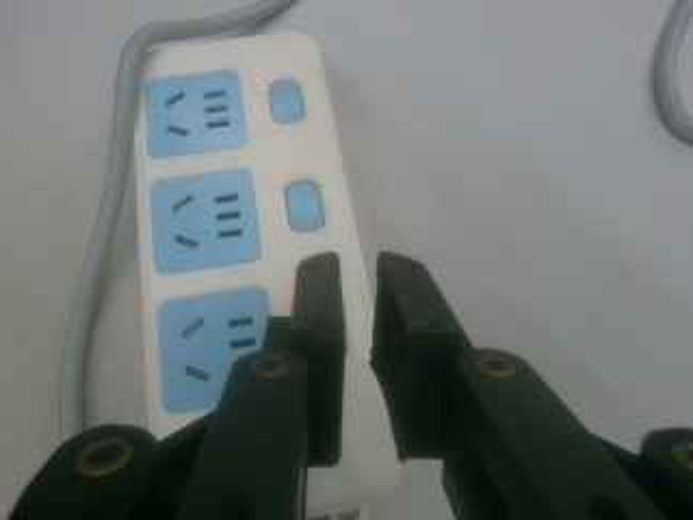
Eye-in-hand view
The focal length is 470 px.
Check whether the point at (150, 252) lies at a greater depth than the point at (76, 217). Reply YES or NO.
NO
Check whether the point at (35, 33) lies at a greater depth than the white power strip near (237, 206). Reply YES or NO.
YES
Check whether the point at (310, 55) lies at a greater depth than the point at (152, 332). Reply YES or NO.
YES
what depth is the point at (618, 393) at
Use mm.
Somewhere near 171 millimeters.
Work out how far the point at (163, 128) is from the camera's viewpoint. Use mm.
159 millimeters.
distance the point at (35, 33) and the white power strip near (237, 206)
Use mm.
Estimated: 145 millimeters.
Estimate the distance that separates the point at (152, 332) and the point at (150, 252). Use mm.
approx 26 millimeters
Estimate the true distance between the point at (76, 217) and the point at (618, 393). Use mm.
My estimate is 210 millimeters.
